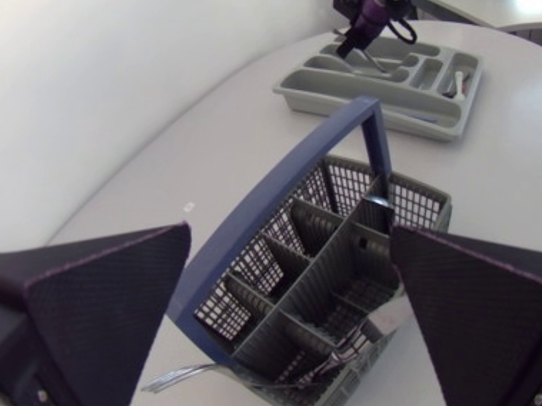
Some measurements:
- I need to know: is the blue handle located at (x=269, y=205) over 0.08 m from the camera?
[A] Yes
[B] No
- A
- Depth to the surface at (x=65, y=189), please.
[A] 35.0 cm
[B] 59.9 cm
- B
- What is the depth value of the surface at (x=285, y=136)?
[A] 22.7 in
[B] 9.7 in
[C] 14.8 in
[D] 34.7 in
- A
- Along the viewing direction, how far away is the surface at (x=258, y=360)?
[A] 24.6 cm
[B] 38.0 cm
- A
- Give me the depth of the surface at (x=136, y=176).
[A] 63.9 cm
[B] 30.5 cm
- A
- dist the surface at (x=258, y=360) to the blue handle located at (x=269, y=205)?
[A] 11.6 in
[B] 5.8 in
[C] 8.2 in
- B
